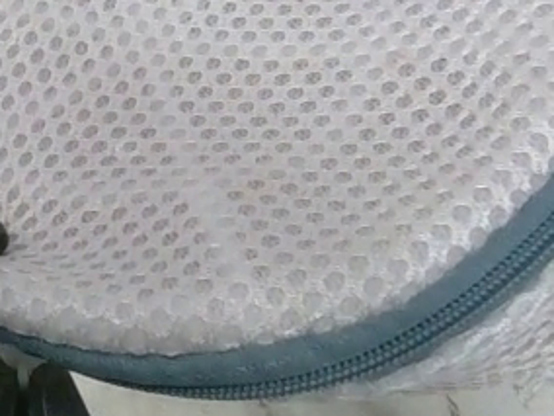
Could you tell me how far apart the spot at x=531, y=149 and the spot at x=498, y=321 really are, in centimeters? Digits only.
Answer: 2.5
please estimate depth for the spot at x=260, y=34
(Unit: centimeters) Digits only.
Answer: 15.2
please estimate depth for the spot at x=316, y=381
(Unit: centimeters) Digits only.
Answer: 12.7
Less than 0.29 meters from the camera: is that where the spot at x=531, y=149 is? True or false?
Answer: True.
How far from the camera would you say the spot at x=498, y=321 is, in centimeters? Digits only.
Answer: 13.4
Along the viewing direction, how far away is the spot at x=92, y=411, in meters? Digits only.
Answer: 0.256
